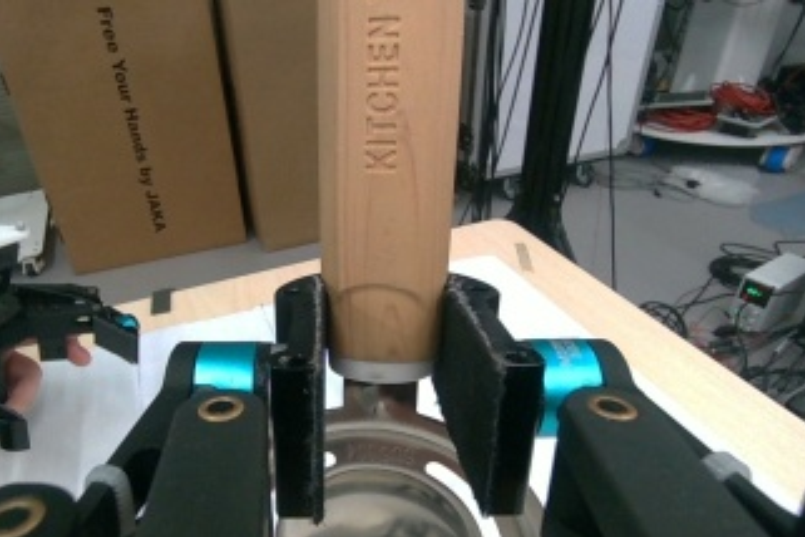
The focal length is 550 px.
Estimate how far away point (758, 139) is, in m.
2.222
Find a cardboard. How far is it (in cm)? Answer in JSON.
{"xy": [109, 63], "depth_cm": 162.9}
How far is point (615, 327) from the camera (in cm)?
50.6
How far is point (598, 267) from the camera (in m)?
1.788
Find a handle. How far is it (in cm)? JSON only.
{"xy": [389, 41], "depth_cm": 8.9}
